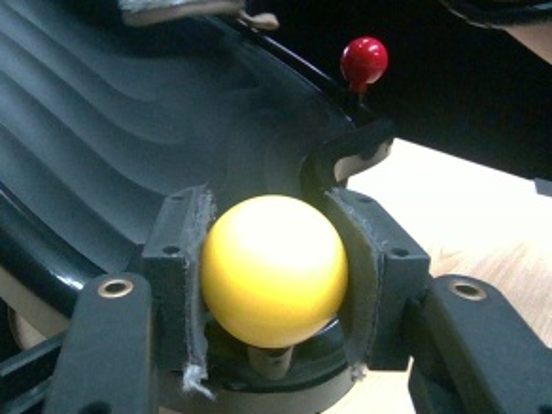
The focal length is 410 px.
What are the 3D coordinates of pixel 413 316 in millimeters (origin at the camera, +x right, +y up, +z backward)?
(25, -20, -78)

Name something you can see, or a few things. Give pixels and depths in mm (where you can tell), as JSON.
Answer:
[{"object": "red ball knob", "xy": [362, 61]}, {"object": "yellow ball knob", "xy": [276, 267], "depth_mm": 82}]

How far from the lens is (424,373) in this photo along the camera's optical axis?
7.4 centimetres

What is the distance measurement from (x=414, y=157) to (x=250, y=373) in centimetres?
48.4

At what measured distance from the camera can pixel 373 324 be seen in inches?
3.13

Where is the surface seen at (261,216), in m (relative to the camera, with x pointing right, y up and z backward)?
(-0.003, -0.002, -0.091)

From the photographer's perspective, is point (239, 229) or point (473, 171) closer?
point (239, 229)

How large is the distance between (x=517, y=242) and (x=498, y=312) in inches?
14.29

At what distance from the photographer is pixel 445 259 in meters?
0.348

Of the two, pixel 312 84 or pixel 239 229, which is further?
pixel 312 84

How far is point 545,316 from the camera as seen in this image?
30.3 cm

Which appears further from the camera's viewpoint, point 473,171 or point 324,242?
point 473,171

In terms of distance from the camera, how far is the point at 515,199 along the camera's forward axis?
0.465 m

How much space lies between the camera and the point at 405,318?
7.9 cm

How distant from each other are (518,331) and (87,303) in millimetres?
67

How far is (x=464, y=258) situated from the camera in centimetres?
35.3

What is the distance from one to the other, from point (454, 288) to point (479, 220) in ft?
1.235

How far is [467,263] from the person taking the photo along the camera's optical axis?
0.346 meters
